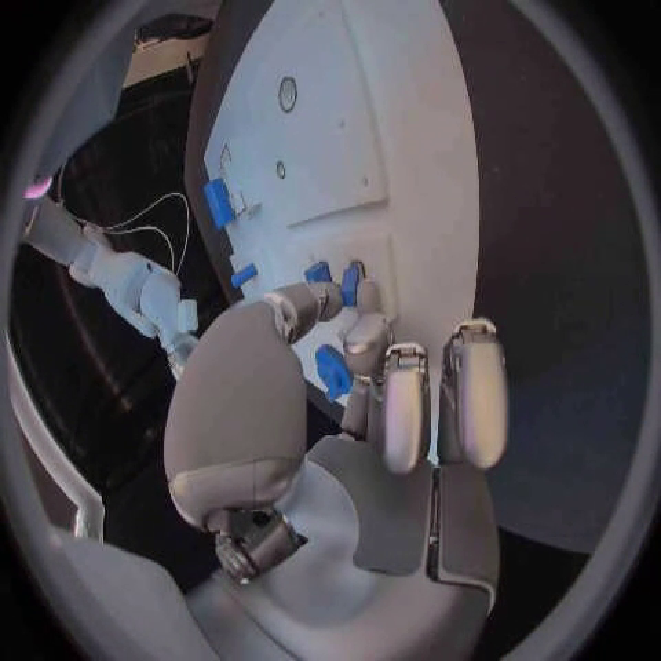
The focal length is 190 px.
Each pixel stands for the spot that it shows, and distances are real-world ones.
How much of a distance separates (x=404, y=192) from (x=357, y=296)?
6.2 centimetres

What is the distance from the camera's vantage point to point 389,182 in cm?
9.5

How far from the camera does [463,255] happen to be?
8.7 cm

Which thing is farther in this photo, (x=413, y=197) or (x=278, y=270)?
(x=278, y=270)

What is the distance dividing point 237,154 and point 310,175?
119mm

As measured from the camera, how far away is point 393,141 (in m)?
0.081

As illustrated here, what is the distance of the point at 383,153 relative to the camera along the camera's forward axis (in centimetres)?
8.8

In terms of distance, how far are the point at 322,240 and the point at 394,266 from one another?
0.200 feet

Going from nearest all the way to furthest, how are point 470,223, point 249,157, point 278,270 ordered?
point 470,223 → point 249,157 → point 278,270

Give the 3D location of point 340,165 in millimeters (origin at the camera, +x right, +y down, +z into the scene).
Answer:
(5, -84, 102)

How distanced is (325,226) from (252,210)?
11.5 cm

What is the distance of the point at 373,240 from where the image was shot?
0.114m

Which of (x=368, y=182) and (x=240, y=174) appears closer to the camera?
(x=368, y=182)

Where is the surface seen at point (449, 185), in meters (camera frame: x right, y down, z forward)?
(0.061, -0.061, 0.075)

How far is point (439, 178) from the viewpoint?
76 millimetres

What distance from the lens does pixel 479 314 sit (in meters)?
0.093

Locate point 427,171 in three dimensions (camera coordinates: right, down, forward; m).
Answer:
(0.051, -0.068, 0.079)

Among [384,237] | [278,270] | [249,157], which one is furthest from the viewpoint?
[278,270]

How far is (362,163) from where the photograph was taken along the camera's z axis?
0.093 meters

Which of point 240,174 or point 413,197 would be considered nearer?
point 413,197

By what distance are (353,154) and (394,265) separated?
0.205ft

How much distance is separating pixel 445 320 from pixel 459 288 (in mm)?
21

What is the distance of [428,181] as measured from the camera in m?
0.081
